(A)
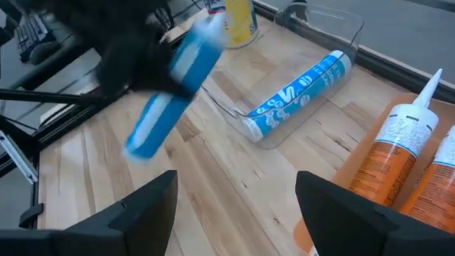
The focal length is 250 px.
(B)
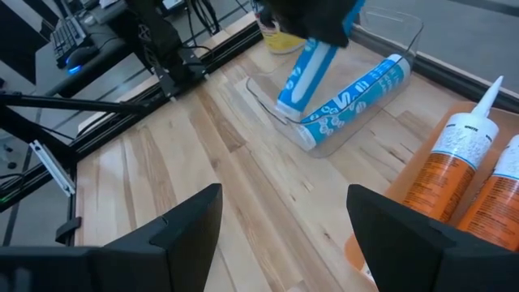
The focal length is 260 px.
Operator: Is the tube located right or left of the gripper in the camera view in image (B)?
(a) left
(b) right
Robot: (b)
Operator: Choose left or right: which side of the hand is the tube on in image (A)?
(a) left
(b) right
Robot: (b)
